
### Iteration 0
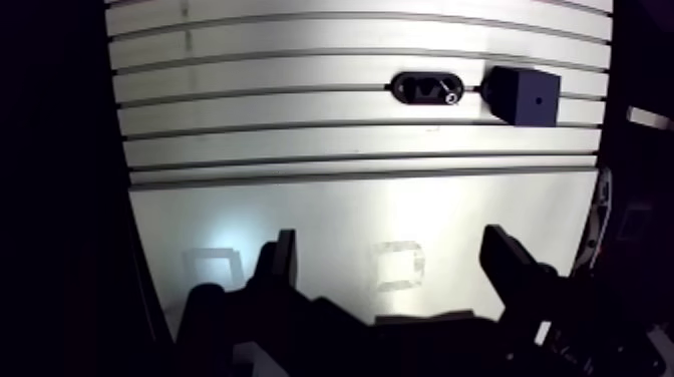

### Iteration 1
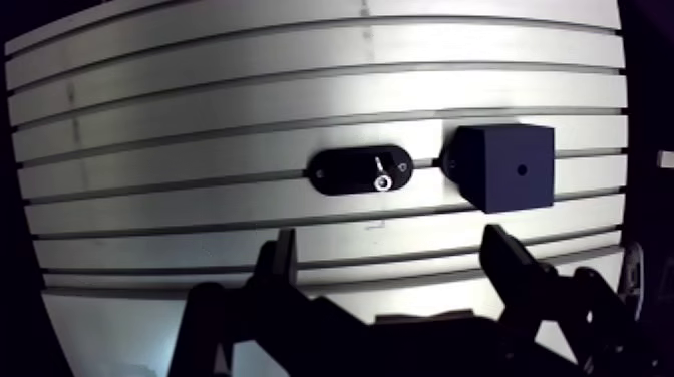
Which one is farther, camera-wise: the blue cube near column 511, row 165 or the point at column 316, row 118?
point at column 316, row 118

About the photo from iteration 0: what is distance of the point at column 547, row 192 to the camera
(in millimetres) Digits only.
577

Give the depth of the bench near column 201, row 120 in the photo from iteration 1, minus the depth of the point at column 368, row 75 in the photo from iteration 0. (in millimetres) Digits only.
-120

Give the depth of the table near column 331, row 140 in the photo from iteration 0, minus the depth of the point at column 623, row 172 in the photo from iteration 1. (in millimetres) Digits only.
159

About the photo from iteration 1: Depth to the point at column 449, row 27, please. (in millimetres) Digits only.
354

